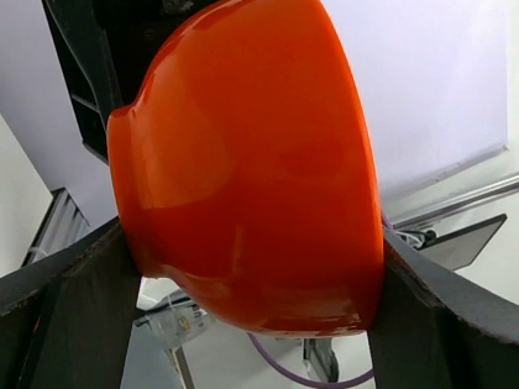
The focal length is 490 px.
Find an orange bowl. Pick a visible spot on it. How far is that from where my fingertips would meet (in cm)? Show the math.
Where the fingertips would meet: pixel (253, 225), depth ≈ 14.9 cm
Orange bowl: pixel (242, 169), depth ≈ 10.6 cm
Ahead = object depth - fingertip depth = 10.6 - 14.9 = -4.3 cm
Right of the fingertips ≈ -0.1 cm
Down from the fingertips ≈ -1.7 cm
Straight-line distance = √(ahead² + right² + down²) = √((-4.3)² + (-0.1)² + (-1.7)²) = 4.6 cm
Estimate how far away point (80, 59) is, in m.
0.19
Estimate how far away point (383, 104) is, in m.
0.92
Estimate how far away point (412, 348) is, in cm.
9.0
